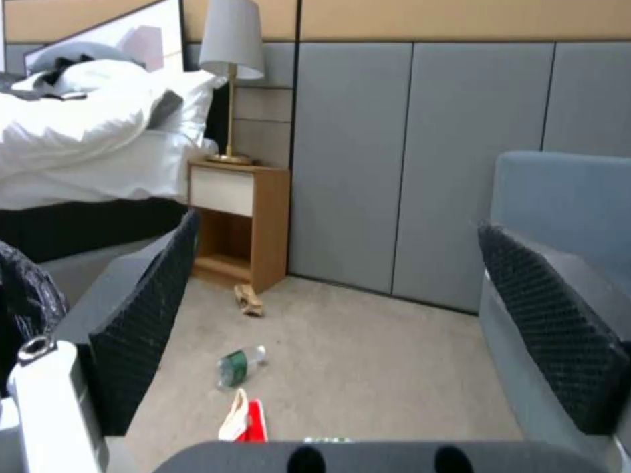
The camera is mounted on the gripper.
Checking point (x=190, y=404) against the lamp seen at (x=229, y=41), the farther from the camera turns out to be the lamp seen at (x=229, y=41).
